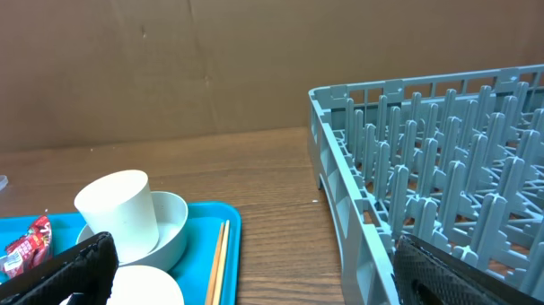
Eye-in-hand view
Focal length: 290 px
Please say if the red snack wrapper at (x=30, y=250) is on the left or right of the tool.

Left

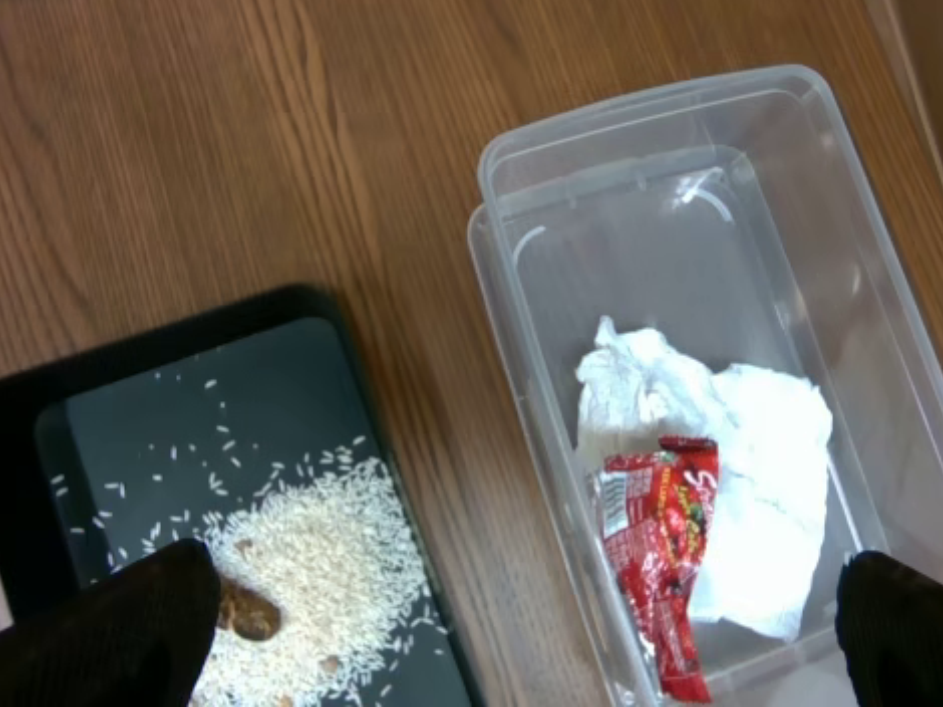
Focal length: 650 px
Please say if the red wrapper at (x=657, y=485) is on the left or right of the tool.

Right

